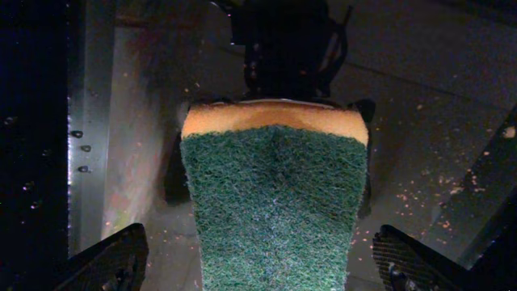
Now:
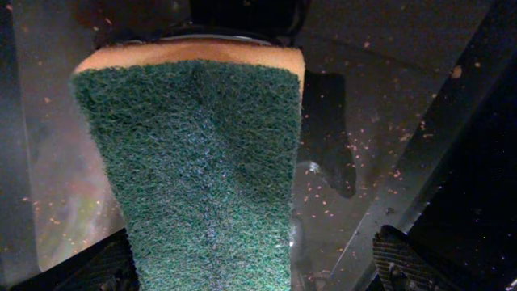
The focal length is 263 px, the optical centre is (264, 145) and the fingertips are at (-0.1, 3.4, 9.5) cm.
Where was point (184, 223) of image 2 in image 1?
[248, 259]
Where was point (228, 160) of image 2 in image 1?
[294, 209]
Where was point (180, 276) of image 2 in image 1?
out of view
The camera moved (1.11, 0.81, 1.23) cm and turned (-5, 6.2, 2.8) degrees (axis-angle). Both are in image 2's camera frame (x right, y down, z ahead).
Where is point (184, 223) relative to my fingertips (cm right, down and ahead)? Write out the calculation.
Match in image 1: (248, 259)
Lens distortion: small
Corrected for the turn = (248, 259) rotated by (5, -6.2, -2.8) degrees = (225, 235)
Disparity in x = 225 - 184 = 41 px
Pixels from centre = 225 - 264 = -39 px
Depth = (focal length * move right - pixels from centre * move ahead) / disparity = (263 * 1.11 - (-39) * 1.23) / 41 = (291.93 - (-47.97)) / 41 = 339.9 / 41 = 8.3 cm
Right of the camera = (x - centre x) * depth / focal length = (184 - 264) * 8.3 / 263 = -2.5 cm
Down from the camera = (y - centre y) * depth / focal length = (223 - 145) * 8.3 / 263 = 2.5 cm
Offset = (right, down, depth) - fingertips = (-2.5, 2.5, 8.3) - (-0.1, 3.4, 9.5) = (-2.4, -0.9, -1.2) cm
Between the fingers? maybe
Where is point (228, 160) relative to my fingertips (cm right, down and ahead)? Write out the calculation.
Match in image 1: (294, 209)
Lens distortion: small
Corrected for the turn = (294, 209) rotated by (5, -6.2, -2.8) degrees = (268, 184)
Disparity in x = 268 - 228 = 40 px
Pixels from centre = 268 - 264 = 4 px
Depth = (focal length * move right - pixels from centre * move ahead) / disparity = (263 * 1.11 - 4 * 1.23) / 40 = (291.93 - 4.92) / 40 = 287.01 / 40 = 7.2 cm
Right of the camera = (x - centre x) * depth / focal length = (228 - 264) * 7.2 / 263 = -1.0 cm
Down from the camera = (y - centre y) * depth / focal length = (160 - 145) * 7.2 / 263 = 0.4 cm
Offset = (right, down, depth) - fingertips = (-1.0, 0.4, 7.2) - (-0.1, 3.4, 9.5) = (-0.9, -3.0, -2.3) cm
Between the fingers? no
